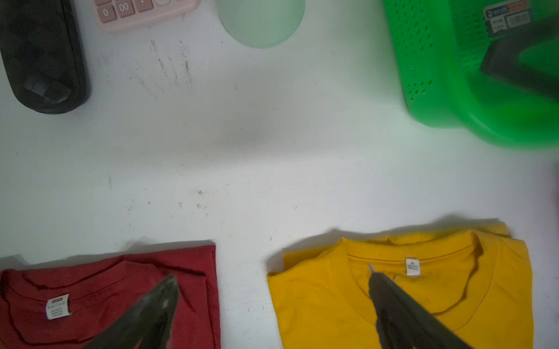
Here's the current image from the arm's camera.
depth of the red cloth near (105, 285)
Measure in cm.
21.6
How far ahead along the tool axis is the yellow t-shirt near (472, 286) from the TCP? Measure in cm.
7.5
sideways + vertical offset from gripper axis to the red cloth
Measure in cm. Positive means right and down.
-18.8, 11.4
